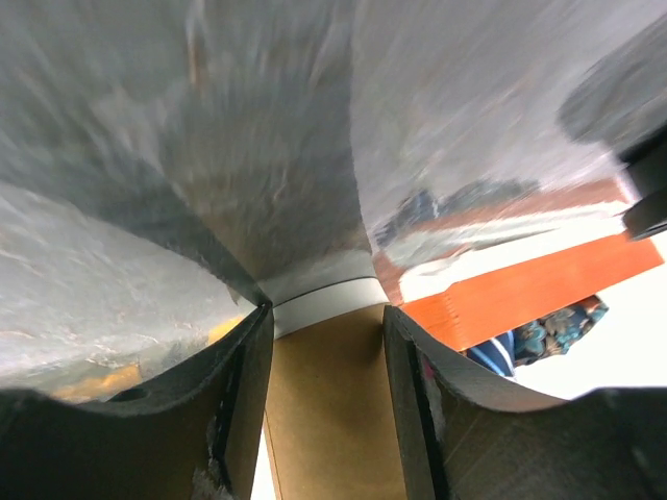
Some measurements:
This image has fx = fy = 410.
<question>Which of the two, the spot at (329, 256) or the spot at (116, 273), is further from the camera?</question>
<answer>the spot at (329, 256)</answer>
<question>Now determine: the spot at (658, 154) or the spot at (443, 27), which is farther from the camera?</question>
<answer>the spot at (658, 154)</answer>
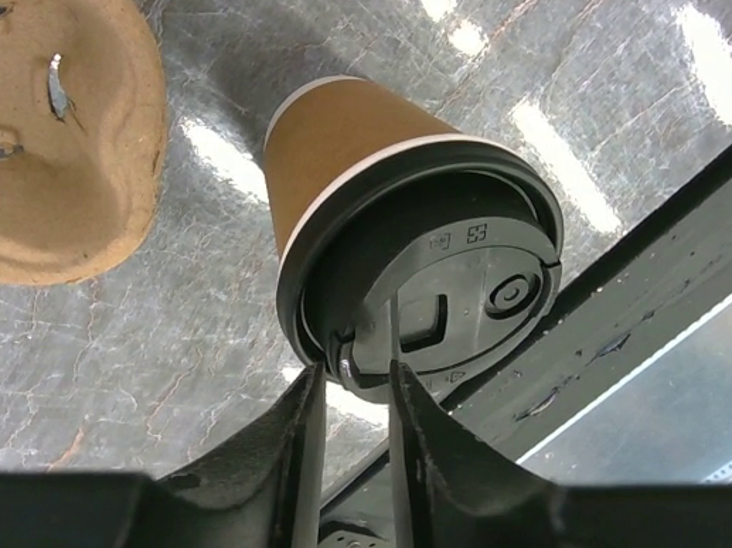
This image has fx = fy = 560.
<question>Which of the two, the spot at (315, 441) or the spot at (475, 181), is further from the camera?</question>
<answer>the spot at (475, 181)</answer>
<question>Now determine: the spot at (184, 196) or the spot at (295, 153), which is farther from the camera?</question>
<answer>the spot at (184, 196)</answer>
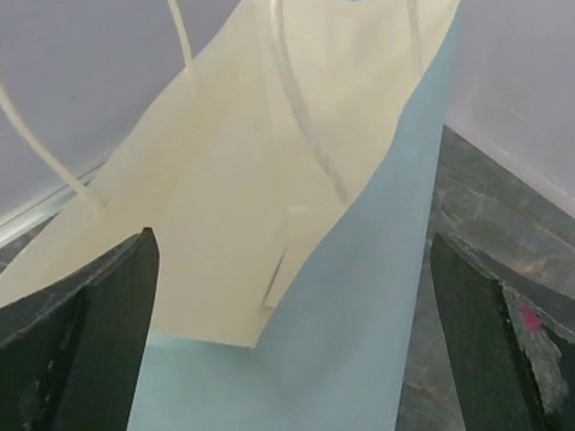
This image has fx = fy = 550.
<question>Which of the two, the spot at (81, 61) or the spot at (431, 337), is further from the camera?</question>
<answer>the spot at (81, 61)</answer>
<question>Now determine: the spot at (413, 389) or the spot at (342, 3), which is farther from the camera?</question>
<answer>the spot at (413, 389)</answer>
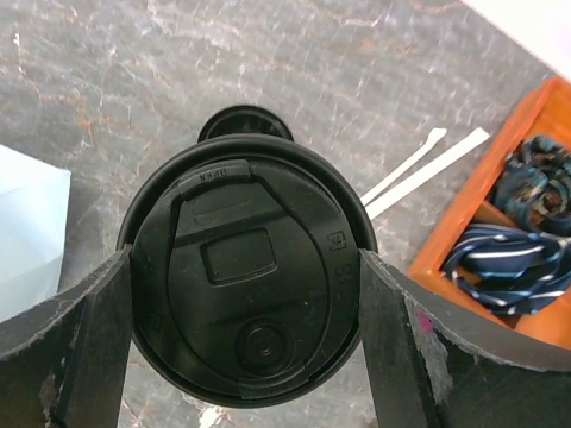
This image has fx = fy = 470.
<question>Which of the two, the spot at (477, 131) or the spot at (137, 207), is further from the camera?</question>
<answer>the spot at (477, 131)</answer>
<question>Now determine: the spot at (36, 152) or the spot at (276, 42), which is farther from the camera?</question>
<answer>the spot at (276, 42)</answer>
